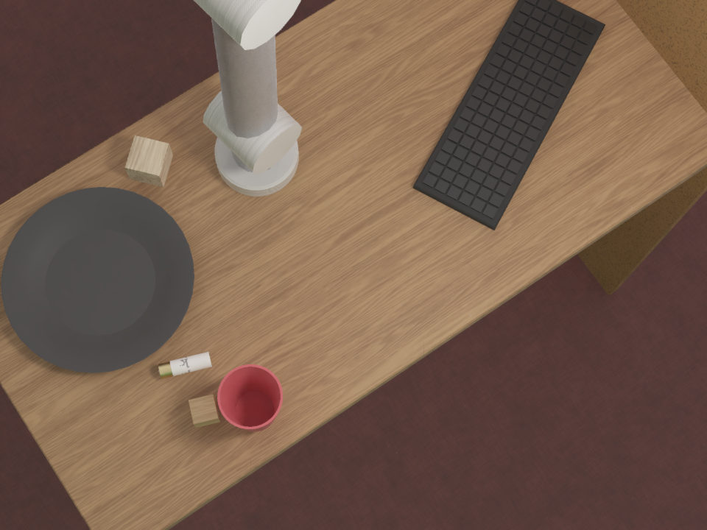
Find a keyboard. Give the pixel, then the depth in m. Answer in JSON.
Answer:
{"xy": [509, 109], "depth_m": 1.802}

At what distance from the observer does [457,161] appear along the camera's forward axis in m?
1.779

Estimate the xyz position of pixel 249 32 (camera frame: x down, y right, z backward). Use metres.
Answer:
(-0.239, -0.107, -1.292)

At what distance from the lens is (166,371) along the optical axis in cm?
168.8

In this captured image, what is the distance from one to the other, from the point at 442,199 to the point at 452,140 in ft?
0.291

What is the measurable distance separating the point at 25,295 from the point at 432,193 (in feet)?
1.901

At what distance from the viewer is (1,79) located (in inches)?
107.92

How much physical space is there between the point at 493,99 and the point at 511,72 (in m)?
0.049

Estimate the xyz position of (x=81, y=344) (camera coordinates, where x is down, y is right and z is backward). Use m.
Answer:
(0.107, -0.369, -1.707)

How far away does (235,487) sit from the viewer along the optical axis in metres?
2.518

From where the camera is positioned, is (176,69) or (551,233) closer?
(551,233)

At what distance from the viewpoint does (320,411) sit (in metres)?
1.698

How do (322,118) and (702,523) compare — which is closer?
(322,118)

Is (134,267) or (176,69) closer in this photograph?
(134,267)

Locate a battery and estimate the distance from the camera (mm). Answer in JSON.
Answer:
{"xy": [185, 365], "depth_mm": 1690}

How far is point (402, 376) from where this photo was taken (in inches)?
101.75

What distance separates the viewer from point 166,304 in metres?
1.722

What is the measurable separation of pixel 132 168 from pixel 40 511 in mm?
1036

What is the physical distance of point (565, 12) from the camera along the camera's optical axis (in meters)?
1.844
